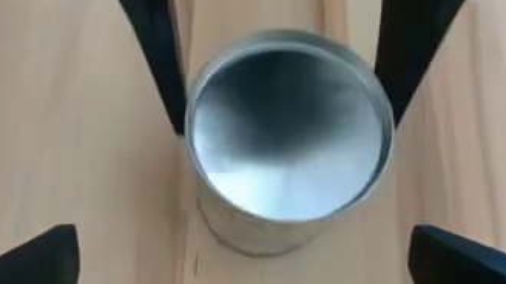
(1) from the fingertips, is the can under 10 centimeters away
Solution: Yes
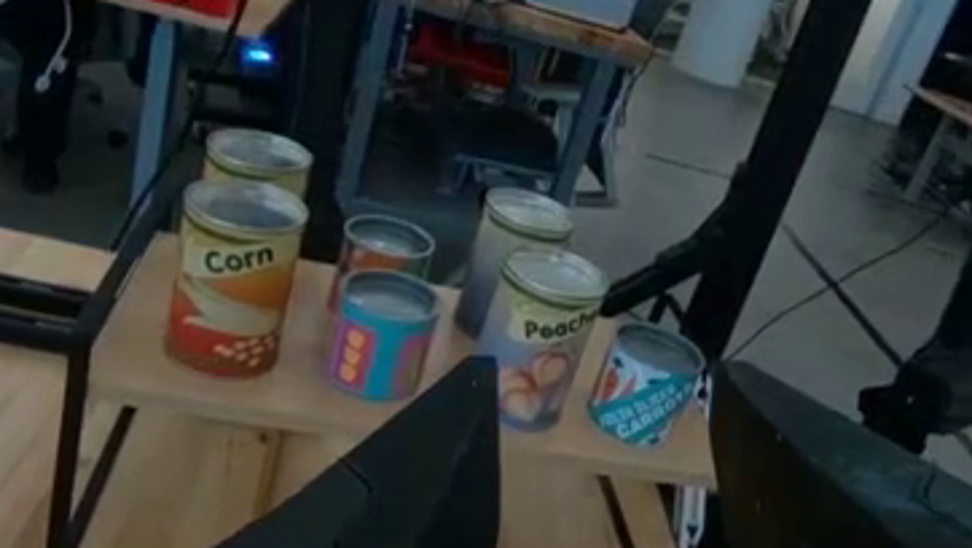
(2) from the fingertips, is the Corn can under 20 centimeters away
Solution: No
